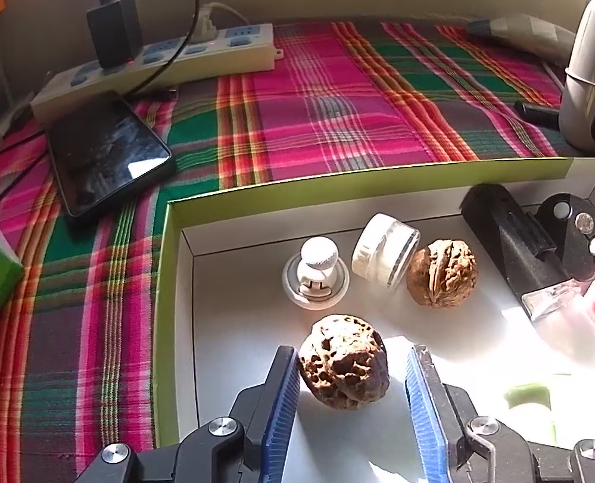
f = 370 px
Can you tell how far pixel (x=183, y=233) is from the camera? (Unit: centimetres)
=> I'd estimate 15.6 centimetres.
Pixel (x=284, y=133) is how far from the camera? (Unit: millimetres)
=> Approximately 232 millimetres.
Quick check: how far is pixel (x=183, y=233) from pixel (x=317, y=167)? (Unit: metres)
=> Around 0.088 metres.
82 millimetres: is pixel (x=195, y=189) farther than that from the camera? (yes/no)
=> Yes.
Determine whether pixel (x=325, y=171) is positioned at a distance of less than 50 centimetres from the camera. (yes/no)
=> Yes.
